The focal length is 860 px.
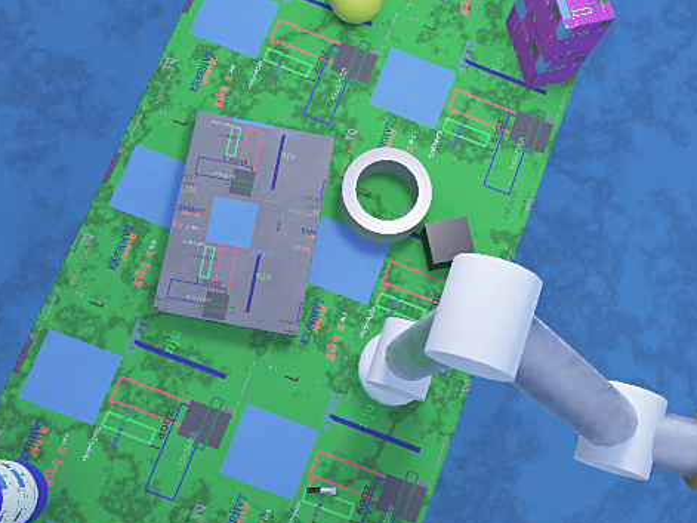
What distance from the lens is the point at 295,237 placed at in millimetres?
1018

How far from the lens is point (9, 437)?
0.987 metres

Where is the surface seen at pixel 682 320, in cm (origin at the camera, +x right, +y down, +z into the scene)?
(80.2, 14.2, 202.4)

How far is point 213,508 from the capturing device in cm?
98.1

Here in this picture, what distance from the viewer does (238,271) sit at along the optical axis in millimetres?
1006

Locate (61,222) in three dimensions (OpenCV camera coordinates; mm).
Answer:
(-650, -87, 1994)

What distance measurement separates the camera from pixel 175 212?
3.341 feet

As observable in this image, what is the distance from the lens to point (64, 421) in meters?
0.994

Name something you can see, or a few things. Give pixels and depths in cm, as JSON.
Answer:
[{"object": "box", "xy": [558, 15], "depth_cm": 96.1}, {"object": "book", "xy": [244, 225], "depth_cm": 101.8}]

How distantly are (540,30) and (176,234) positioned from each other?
0.493 metres

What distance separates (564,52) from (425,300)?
0.339 meters

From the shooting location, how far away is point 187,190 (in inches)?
40.31

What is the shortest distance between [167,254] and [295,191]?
0.539ft

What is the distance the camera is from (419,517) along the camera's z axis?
991 millimetres
